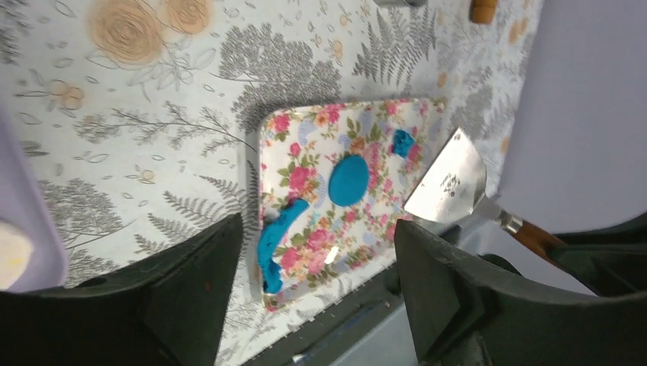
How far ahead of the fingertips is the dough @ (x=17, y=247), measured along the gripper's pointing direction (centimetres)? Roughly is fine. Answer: 1
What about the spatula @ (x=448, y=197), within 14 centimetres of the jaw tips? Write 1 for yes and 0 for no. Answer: 0
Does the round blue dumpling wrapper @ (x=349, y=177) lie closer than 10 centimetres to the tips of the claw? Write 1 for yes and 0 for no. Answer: 0
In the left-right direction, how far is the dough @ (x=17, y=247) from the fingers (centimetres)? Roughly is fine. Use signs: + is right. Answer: -18
